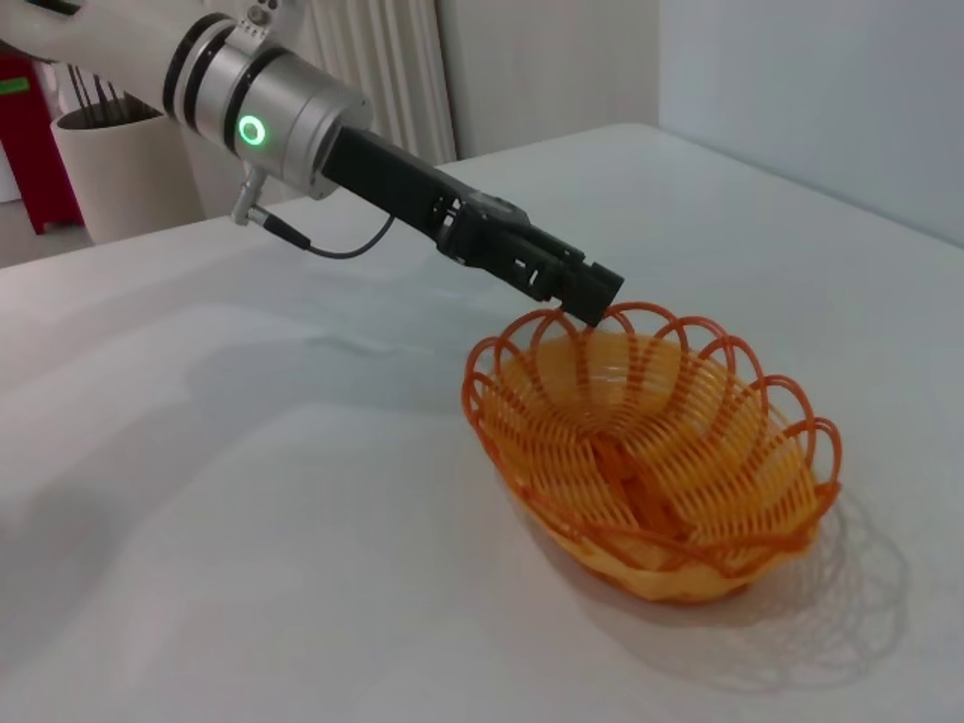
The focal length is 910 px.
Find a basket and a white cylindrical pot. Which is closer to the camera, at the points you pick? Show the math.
Basket: at (648, 454), depth ≈ 40.7 cm
White cylindrical pot: at (128, 172), depth ≈ 195.6 cm
Compare the depths: 40.7 < 195.6
Closer: basket
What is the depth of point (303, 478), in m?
0.43
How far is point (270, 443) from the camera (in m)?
0.46
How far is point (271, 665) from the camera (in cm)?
33.3
